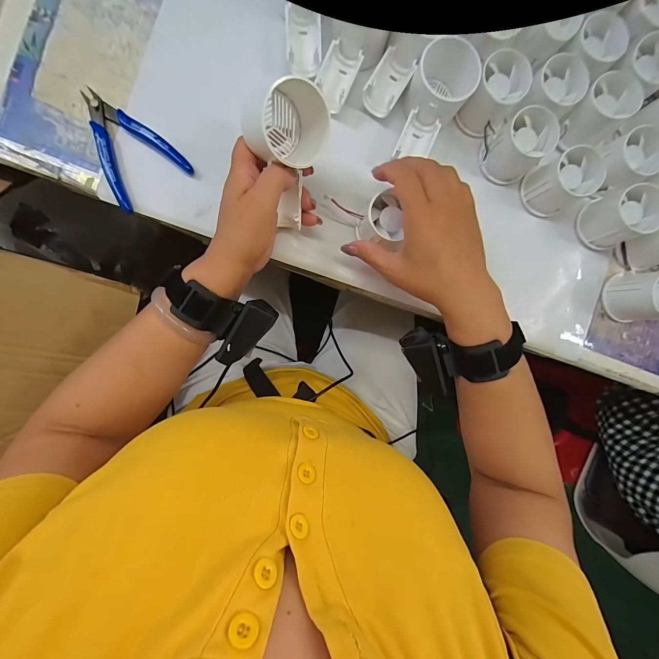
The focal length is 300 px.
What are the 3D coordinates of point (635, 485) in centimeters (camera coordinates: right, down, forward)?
(57.5, 29.3, 56.4)

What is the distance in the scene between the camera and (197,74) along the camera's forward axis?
31.3cm

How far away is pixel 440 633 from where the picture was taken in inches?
5.92

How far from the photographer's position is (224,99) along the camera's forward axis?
0.315 meters

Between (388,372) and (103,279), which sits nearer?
(103,279)

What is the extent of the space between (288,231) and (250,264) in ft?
0.250

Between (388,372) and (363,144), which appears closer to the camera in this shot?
(363,144)

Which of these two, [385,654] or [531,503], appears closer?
[385,654]

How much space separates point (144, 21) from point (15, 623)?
47.7 centimetres

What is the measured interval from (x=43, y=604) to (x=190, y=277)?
0.211m

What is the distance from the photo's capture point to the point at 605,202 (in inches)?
12.79

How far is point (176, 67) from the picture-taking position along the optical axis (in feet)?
1.018

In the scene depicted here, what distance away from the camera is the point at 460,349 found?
266 millimetres

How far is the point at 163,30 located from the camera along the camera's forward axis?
1.010 ft

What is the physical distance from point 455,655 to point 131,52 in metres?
0.538

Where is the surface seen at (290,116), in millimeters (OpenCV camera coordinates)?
(-35, -191, 269)

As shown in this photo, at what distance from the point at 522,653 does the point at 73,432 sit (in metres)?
0.341

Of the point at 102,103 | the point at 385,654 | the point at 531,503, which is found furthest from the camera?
the point at 102,103

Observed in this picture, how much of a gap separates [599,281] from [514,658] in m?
0.375

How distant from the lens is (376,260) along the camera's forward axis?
0.281 meters

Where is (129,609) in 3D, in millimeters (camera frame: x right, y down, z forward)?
(-86, 120, 129)

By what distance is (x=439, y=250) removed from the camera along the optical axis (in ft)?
0.786

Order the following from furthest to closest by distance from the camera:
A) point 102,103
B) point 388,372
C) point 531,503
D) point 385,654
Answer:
point 388,372
point 102,103
point 531,503
point 385,654
